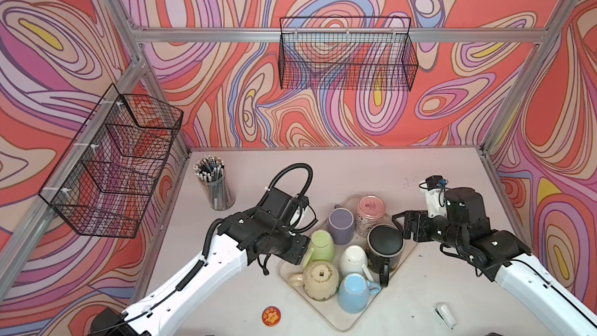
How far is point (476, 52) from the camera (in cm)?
98.2
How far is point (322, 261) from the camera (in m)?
0.854
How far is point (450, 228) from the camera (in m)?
0.645
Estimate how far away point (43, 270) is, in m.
0.638
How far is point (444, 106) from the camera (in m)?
1.141
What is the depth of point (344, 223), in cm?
92.2
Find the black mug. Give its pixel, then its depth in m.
(384, 252), 0.826 m
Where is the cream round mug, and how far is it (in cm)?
(319, 280), 80.5 cm
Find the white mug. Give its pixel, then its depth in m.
(353, 259), 0.822 m
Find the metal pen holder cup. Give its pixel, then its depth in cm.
(220, 195), 100.8 cm
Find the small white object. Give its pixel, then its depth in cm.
(442, 309), 81.9 cm
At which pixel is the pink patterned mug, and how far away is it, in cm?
(370, 209), 91.9 cm
